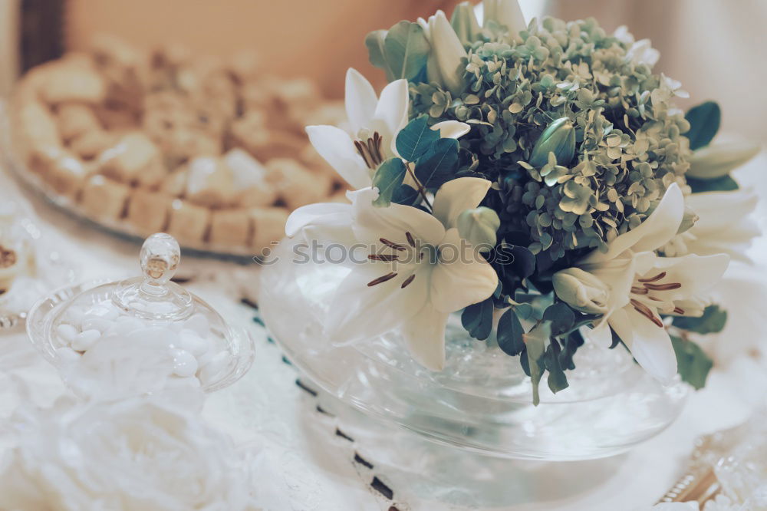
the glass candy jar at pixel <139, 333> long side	138 mm.
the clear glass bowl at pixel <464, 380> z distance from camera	721 mm.
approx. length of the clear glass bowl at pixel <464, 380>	274 mm.
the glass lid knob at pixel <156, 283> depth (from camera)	673 mm.
